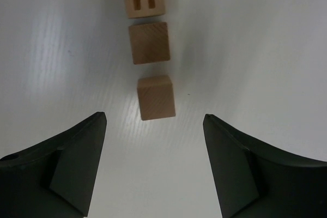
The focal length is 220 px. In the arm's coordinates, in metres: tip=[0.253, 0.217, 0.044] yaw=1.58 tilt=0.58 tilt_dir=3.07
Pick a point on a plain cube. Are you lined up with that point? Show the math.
Plain cube: at (156, 98)
Going straight down, the gripper lands at: (151, 107)
Offset right in the image ≈ 0.004 m
Offset up in the image ≈ 0.008 m
Image right, in the arm's axes = (cos(yaw), sin(yaw)) = (cos(1.58), sin(1.58)) = (-0.009, 1.000)
Image up, in the arm's axes = (-sin(yaw), cos(yaw)) = (-1.000, -0.009)
Move = offset right × image right + offset up × image up = 0.004 × (-0.009, 1.000) + 0.008 × (-1.000, -0.009) = (-0.008, 0.004) m
Goal = tip + move = (0.253, 0.217) + (-0.008, 0.004) = (0.245, 0.221) m
Distance to move = √((-0.008)² + 0.004²) = 0.009 m
Lined up (within 0.02 m)? 0.009 < 0.02, so yes
